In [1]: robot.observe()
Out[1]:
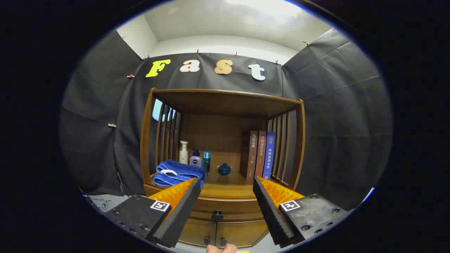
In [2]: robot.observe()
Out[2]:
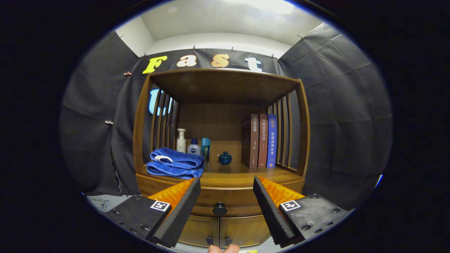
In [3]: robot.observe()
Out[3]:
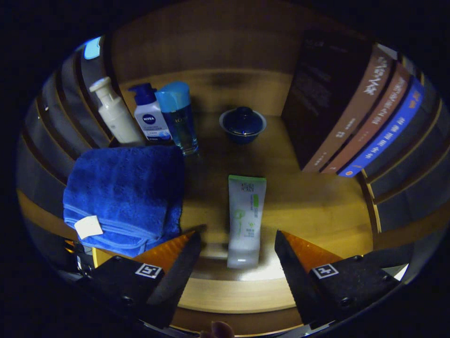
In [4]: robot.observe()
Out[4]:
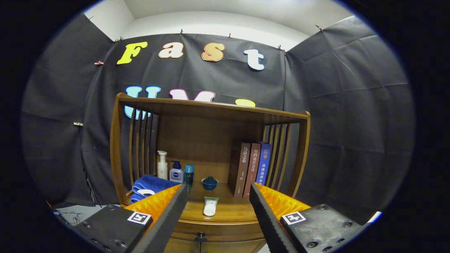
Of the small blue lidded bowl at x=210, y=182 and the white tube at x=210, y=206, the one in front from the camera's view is the white tube.
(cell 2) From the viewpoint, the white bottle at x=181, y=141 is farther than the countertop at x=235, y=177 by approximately 14 centimetres.
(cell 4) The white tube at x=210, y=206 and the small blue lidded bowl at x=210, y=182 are 16 centimetres apart.
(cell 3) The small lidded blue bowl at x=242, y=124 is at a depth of 23 centimetres.
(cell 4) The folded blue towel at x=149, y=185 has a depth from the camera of 38 centimetres.
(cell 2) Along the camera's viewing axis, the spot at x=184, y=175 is 30 centimetres out.
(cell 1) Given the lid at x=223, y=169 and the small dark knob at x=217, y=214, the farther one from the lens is the lid.
